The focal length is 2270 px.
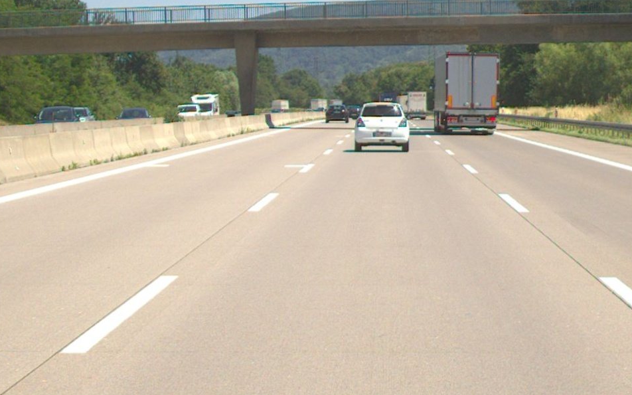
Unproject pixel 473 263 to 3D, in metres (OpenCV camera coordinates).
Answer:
(1.45, 0.60, 20.81)

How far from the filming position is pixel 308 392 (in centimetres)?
1188

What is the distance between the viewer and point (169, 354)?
13.6 meters

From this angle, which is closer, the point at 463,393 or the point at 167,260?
the point at 463,393

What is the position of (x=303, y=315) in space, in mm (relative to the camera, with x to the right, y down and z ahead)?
(-83, 822, 15953)

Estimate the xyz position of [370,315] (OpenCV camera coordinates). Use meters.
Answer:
(0.38, 0.82, 15.98)

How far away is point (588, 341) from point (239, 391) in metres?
3.26

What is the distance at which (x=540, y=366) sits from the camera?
1305cm

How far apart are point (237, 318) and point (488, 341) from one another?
7.41ft

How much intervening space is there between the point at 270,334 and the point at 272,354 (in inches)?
39.8

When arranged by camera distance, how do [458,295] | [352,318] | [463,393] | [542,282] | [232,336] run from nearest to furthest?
1. [463,393]
2. [232,336]
3. [352,318]
4. [458,295]
5. [542,282]

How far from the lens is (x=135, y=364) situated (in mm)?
13101

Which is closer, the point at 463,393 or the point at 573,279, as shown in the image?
the point at 463,393

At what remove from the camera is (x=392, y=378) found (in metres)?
12.4

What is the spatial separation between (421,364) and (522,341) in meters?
1.42

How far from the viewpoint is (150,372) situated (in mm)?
12741

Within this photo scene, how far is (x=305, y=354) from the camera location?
1363 cm

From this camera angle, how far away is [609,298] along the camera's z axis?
17.5 meters

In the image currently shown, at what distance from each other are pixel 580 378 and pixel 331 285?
637 centimetres

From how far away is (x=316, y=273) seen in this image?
19.7 meters

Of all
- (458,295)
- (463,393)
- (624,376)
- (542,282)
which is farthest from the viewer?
(542,282)

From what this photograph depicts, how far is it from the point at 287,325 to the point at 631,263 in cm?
641

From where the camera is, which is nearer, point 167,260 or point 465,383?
point 465,383
